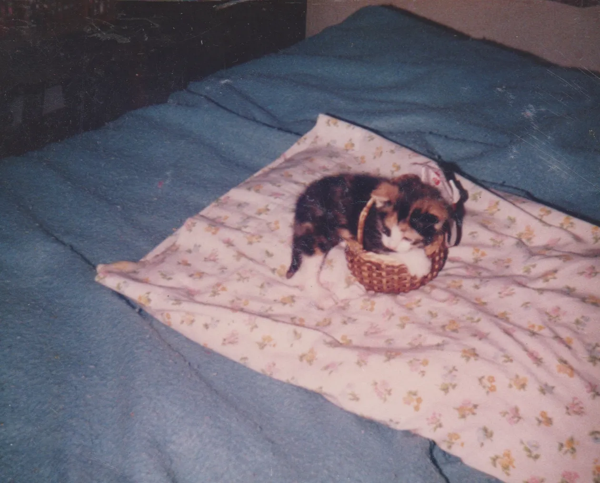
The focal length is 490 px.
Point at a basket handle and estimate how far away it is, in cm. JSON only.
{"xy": [363, 221], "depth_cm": 61.2}
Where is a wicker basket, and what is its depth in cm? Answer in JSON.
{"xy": [386, 269], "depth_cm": 61.8}
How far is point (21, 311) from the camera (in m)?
0.657
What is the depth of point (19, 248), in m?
0.733
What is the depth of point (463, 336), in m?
0.621
